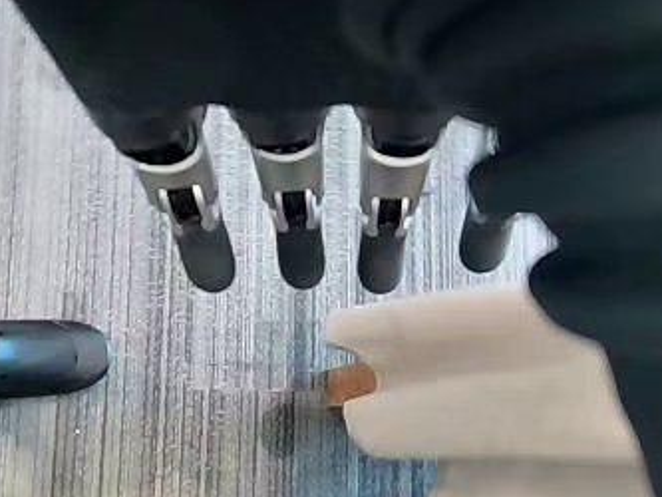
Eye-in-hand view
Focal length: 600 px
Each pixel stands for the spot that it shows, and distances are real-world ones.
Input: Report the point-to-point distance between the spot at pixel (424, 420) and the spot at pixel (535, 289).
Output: Approximately 0.337 metres
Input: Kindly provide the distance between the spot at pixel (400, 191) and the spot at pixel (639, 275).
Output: Approximately 0.097 metres
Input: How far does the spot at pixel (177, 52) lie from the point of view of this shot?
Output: Approximately 0.087 metres
